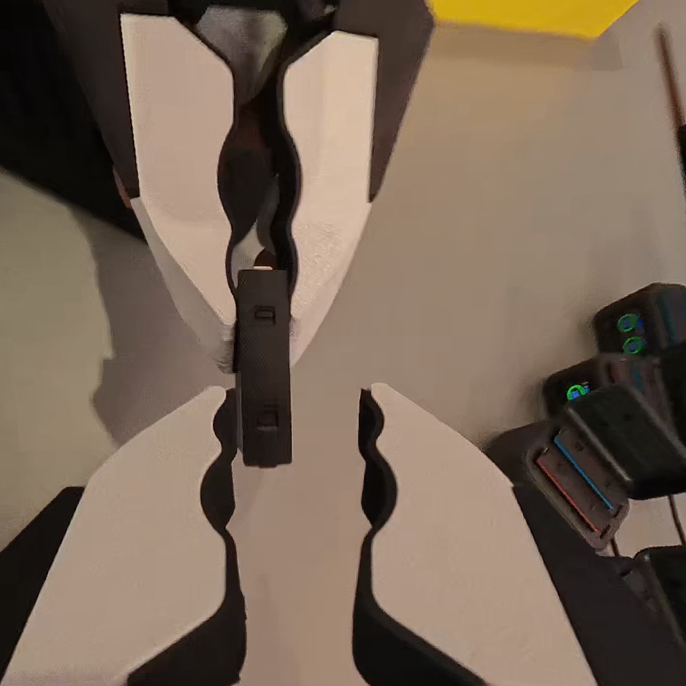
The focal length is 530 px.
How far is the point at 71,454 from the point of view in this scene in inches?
9.96

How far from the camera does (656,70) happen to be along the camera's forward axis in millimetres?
612

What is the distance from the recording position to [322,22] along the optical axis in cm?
15.8

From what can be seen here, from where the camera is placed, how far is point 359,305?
0.36m

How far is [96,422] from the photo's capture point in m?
0.26

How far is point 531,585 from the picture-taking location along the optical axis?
0.07 metres

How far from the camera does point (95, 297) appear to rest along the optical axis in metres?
0.29

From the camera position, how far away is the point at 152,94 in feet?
0.46

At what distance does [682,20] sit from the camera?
0.67m

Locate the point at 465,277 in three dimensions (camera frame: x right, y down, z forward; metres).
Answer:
(0.086, -0.041, 0.408)
